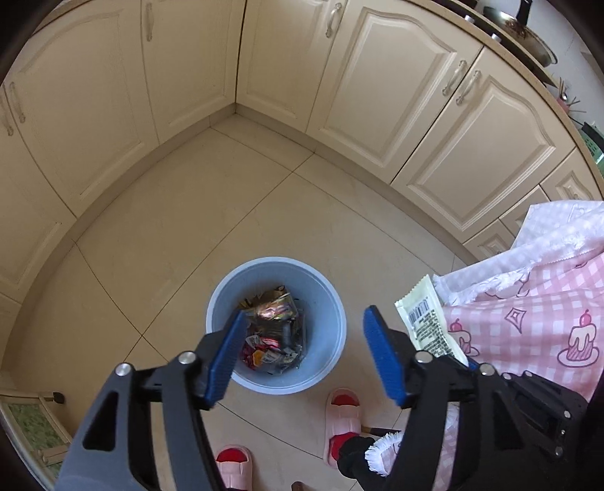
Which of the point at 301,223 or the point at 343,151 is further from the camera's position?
the point at 343,151

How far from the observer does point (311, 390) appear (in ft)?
1.830

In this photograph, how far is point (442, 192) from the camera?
72.4 centimetres

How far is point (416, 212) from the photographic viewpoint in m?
0.876

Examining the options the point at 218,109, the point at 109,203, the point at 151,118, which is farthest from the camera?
the point at 218,109

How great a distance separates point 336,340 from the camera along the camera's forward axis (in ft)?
1.304

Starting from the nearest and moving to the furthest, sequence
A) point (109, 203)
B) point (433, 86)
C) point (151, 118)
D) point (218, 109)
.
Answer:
point (433, 86)
point (151, 118)
point (109, 203)
point (218, 109)

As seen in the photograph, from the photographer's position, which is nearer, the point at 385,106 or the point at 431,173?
the point at 385,106

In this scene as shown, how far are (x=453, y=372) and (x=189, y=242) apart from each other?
0.735 meters

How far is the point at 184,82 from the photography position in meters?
0.592

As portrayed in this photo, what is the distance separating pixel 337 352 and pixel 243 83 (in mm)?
1070

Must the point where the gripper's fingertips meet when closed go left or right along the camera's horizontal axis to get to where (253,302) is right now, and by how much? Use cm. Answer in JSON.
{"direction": "left", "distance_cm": 11.7}

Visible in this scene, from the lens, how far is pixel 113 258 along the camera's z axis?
0.577 meters

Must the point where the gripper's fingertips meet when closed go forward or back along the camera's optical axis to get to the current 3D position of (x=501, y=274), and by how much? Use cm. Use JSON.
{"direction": "forward", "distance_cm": 10.6}

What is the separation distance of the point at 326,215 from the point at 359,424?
68.0 centimetres

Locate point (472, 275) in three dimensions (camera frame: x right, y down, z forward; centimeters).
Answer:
(30.8, 4.2, 34.2)

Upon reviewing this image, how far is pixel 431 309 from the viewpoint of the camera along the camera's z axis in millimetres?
142

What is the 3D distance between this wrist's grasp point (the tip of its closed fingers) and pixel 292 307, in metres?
0.413

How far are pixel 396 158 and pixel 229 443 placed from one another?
1.048 m

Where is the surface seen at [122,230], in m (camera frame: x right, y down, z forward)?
(-0.632, -0.078, 0.623)

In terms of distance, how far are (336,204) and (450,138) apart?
1.579ft

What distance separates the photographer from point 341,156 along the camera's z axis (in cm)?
89.3

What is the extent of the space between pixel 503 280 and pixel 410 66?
62.7 cm

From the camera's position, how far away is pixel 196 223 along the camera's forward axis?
69.9 cm

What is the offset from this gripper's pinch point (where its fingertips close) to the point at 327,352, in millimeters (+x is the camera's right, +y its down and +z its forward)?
(45, 153, 279)

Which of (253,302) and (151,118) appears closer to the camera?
(253,302)

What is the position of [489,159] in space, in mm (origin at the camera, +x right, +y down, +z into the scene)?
(589, -295, 518)
